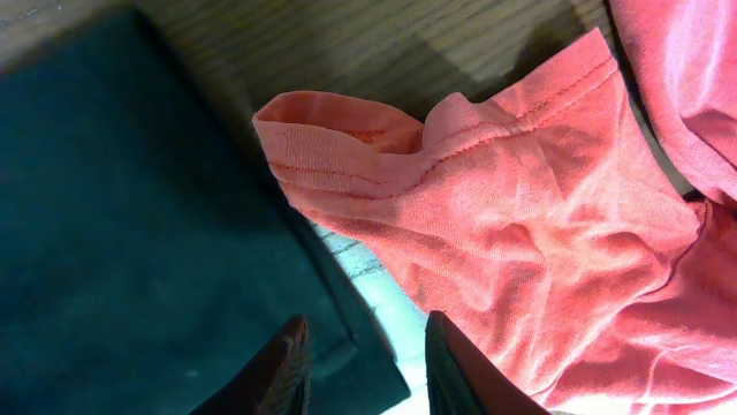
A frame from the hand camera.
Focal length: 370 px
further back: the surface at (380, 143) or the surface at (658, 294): the surface at (658, 294)
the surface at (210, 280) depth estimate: 14 centimetres
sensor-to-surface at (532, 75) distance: 14 centimetres
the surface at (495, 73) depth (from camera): 14 centimetres
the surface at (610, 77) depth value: 14 centimetres
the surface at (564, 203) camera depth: 13 centimetres
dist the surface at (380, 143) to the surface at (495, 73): 6 centimetres
